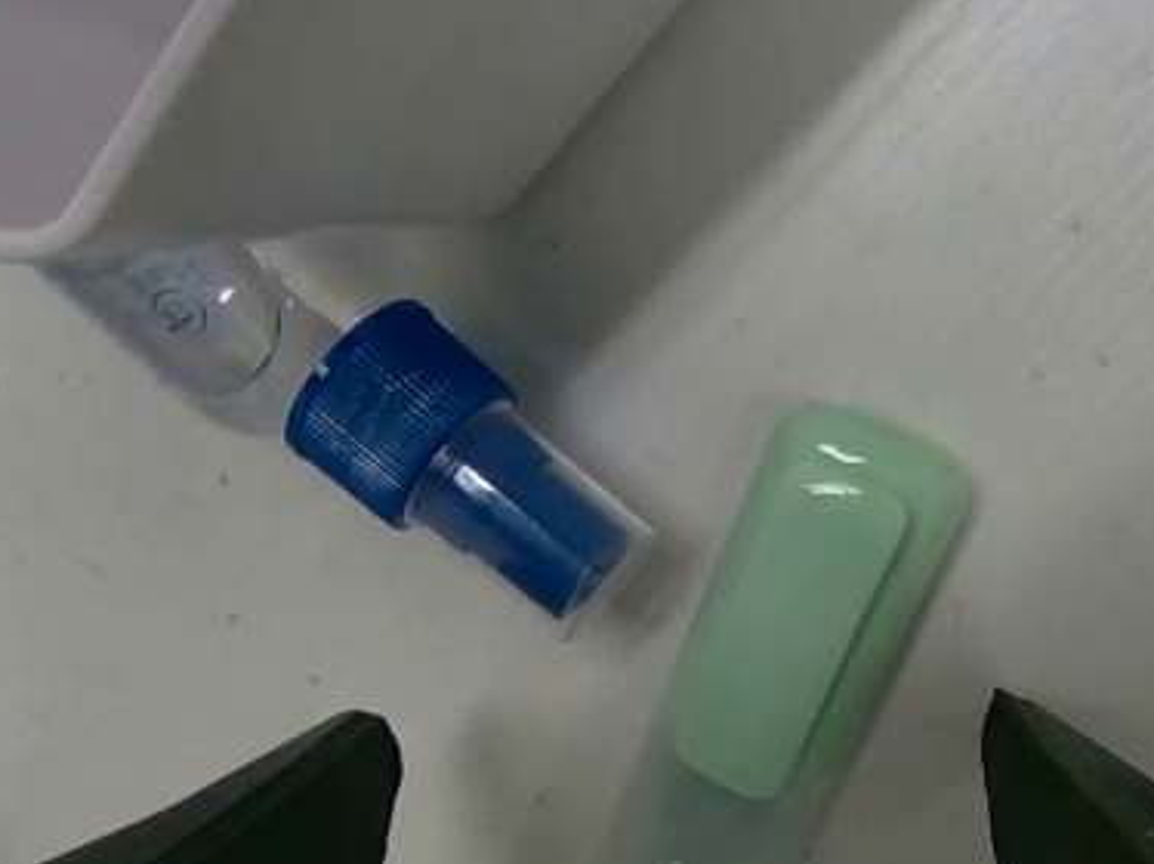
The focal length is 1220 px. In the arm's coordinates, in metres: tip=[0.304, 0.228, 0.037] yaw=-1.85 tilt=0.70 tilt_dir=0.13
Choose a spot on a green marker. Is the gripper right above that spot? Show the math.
Green marker: pixel (853, 516)
Spot straight below the gripper: (689, 730)
Error right in the image ≈ 0.021 m
Error up in the image ≈ 0.028 m
Image right, in the arm's axes = (cos(yaw), sin(yaw)) = (cos(-1.85), sin(-1.85)) = (-0.276, -0.961)
Image up, in the arm's axes = (-sin(yaw), cos(yaw)) = (0.961, -0.276)
Move = error right × image right + error up × image up = 0.021 × (-0.276, -0.961) + 0.028 × (0.961, -0.276) = (0.021, -0.028) m
New position = tip + move = (0.304, 0.228) + (0.021, -0.028) = (0.325, 0.200) m
Distance to move = √(0.021² + (-0.028)²) = 0.035 m
Lined up (within 0.02 m)? 0.035 ≥ 0.02, so no
